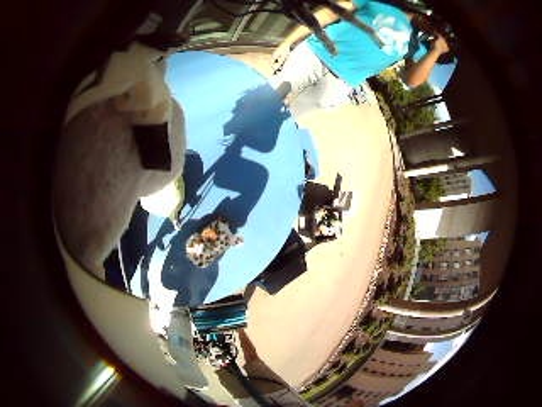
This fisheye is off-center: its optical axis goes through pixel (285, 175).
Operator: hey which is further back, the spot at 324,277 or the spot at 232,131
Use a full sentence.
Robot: Of the spot at 324,277 and the spot at 232,131, the more distant from the viewpoint is the spot at 324,277.
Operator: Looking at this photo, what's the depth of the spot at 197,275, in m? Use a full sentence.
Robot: The depth of the spot at 197,275 is 0.31 meters.
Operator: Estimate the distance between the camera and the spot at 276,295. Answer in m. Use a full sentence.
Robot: Relative to the camera, the spot at 276,295 sits at a depth of 1.31 meters.
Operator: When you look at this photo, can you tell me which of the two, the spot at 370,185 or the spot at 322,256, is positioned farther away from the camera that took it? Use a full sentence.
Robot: Between the spot at 370,185 and the spot at 322,256, the one lying at greater depth is the spot at 370,185.
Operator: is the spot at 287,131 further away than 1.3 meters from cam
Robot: Nope
